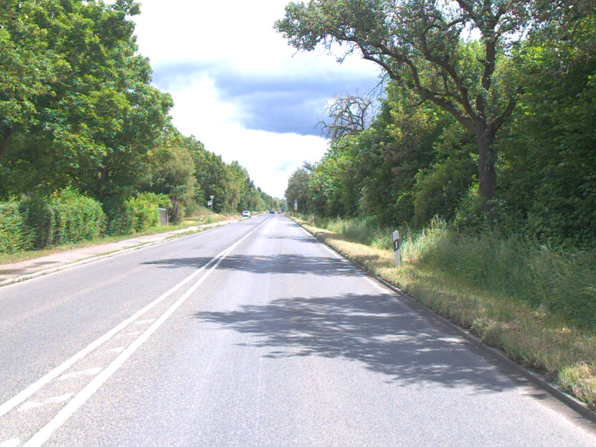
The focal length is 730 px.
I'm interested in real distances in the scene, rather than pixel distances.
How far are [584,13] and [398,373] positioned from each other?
4.50 metres

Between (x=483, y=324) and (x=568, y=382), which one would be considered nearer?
(x=568, y=382)

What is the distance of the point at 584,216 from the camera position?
16131mm

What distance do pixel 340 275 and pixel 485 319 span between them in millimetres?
9528

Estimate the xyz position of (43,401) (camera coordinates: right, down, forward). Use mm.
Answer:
(-2074, 1378, 5953)

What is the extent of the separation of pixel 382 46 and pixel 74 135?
13.8m

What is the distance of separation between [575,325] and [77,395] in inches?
281

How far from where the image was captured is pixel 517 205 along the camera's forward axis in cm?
2087

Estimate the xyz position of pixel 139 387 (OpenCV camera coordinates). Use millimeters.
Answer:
(-1386, 1359, 6375)

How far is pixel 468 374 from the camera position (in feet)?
23.2

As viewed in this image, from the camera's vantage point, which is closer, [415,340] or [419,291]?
[415,340]

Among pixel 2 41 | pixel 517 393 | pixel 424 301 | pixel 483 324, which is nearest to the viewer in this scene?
pixel 517 393

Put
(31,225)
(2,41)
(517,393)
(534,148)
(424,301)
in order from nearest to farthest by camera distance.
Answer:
(517,393)
(424,301)
(534,148)
(2,41)
(31,225)

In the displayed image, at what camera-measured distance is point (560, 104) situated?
550 inches

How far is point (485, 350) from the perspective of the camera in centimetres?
841

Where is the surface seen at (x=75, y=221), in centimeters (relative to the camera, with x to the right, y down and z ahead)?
(-1088, -9, 3563)

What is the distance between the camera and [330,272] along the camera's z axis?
19.3m

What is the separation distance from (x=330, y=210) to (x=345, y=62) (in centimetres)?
4815

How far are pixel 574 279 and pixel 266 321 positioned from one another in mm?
4431

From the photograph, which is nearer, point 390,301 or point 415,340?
point 415,340

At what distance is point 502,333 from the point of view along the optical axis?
329 inches

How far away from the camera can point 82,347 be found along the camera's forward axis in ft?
27.3

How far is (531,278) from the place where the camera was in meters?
12.5
